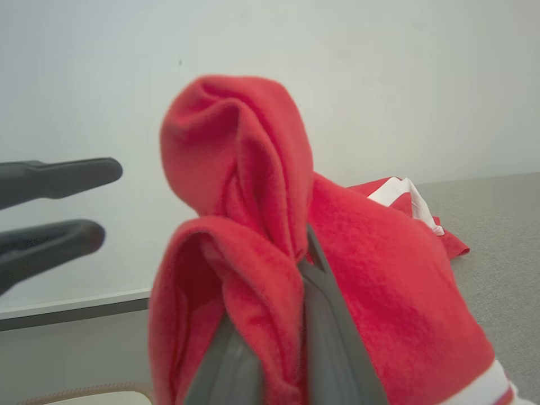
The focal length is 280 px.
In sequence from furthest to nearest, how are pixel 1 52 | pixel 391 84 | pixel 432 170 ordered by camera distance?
pixel 432 170 → pixel 391 84 → pixel 1 52

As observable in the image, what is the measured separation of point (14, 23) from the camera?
45.2cm

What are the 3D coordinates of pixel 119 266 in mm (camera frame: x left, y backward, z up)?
(372, -713, -160)

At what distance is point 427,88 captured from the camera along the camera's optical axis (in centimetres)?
59.4

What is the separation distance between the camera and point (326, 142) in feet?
2.08

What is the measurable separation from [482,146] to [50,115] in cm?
97.7

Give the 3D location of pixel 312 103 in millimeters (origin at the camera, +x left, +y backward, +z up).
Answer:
(-92, -587, 214)

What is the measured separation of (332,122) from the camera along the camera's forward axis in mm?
614

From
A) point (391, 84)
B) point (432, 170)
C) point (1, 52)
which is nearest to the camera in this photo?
point (1, 52)

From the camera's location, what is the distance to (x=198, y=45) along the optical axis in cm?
50.9

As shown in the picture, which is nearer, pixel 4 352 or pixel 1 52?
pixel 1 52

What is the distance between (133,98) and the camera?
53.3cm

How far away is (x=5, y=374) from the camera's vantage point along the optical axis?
59.6cm

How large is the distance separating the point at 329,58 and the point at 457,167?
1.513ft

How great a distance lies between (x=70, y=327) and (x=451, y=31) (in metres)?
1.11

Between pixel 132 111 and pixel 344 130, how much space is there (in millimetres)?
443

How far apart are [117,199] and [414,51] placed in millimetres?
717

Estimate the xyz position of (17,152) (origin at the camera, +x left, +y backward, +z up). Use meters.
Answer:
(0.476, -0.543, 0.094)

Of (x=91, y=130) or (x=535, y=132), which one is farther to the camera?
(x=535, y=132)

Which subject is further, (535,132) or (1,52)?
(535,132)

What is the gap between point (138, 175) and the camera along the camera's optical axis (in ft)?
1.99

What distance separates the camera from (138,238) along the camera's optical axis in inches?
26.80

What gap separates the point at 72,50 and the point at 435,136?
2.550 ft
